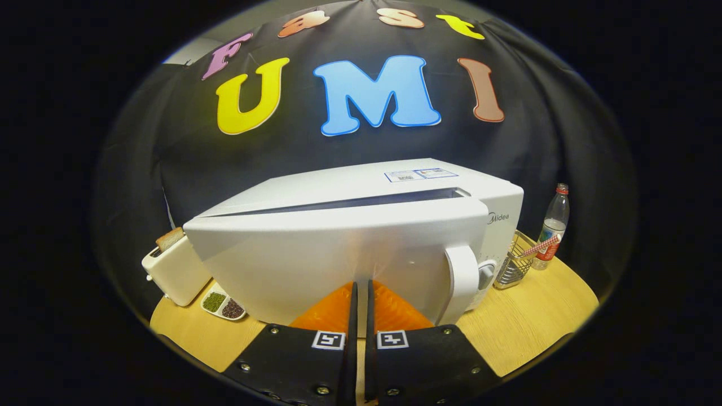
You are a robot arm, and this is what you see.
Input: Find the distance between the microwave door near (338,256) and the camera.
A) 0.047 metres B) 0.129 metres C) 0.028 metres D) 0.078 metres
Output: B)
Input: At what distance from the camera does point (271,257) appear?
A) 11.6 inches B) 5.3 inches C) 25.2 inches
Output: B)
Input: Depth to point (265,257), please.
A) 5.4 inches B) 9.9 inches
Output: A)
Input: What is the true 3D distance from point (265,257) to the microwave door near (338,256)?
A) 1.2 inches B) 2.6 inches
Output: B)
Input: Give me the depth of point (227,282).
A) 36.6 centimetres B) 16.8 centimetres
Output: B)
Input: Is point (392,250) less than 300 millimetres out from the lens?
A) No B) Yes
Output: B)
